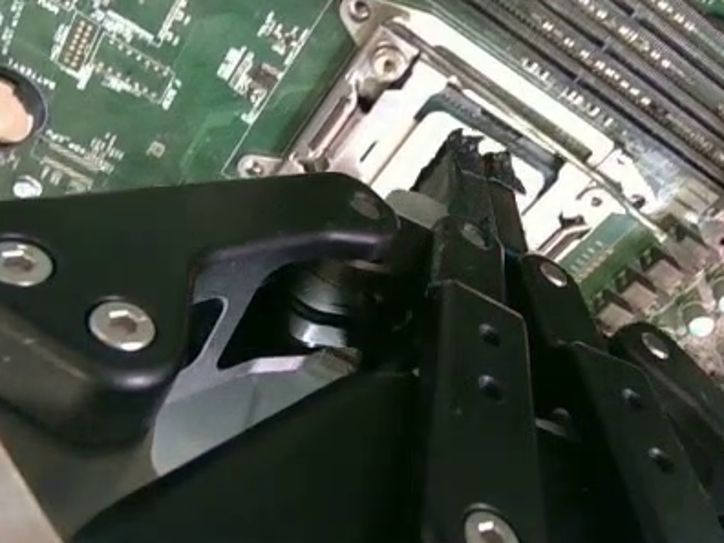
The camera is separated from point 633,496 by 7.5 cm.
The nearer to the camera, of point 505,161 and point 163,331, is point 163,331.
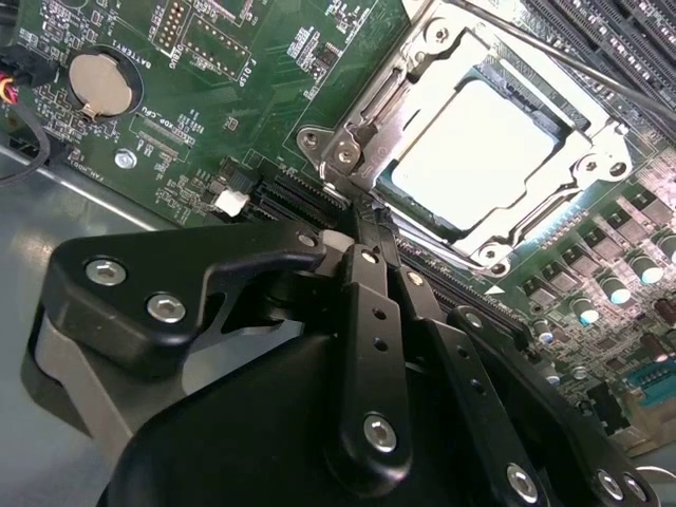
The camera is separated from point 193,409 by 6.0 cm.
